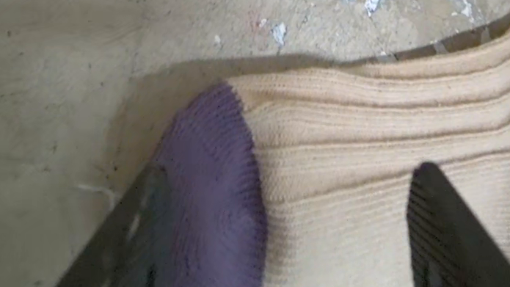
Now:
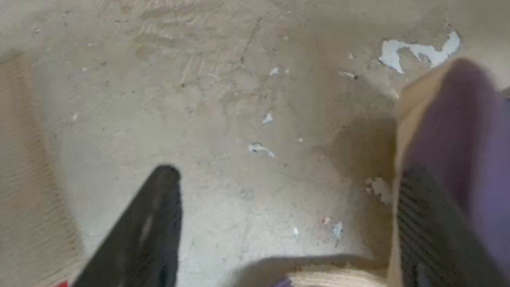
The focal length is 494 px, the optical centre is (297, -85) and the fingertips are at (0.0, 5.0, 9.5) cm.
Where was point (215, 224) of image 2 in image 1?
[85, 37]
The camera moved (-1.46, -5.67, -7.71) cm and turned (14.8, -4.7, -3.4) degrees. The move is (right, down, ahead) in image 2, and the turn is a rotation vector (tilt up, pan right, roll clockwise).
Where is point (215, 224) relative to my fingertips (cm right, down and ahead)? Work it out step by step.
Match in image 1: (85, 37)
Lens distortion: small
With the camera's turn undone = (85, 37) rotated by (-14.8, 4.7, 3.4) degrees = (102, 165)
Parallax in x = 102 − 215 = -113 px
Pixels from centre = 102 − 297 = -195 px
Depth = (focal length × move right − pixels from centre × move ahead) ÷ parallax = (494 × (-1.46) − (-195) × (-7.71)) ÷ (-113) = (-721.24 − 1503.45) ÷ (-113) = -2224.69 ÷ (-113) = 19.7 cm
Right of the camera ≈ -3.2 cm
Down from the camera ≈ 11.6 cm
Offset = (right, down, depth) − fingertips = (-3.2, 11.6, 19.7) − (0.0, 5.0, 9.5) = (-3.2, 6.6, 10.2) cm
Between the fingers? no
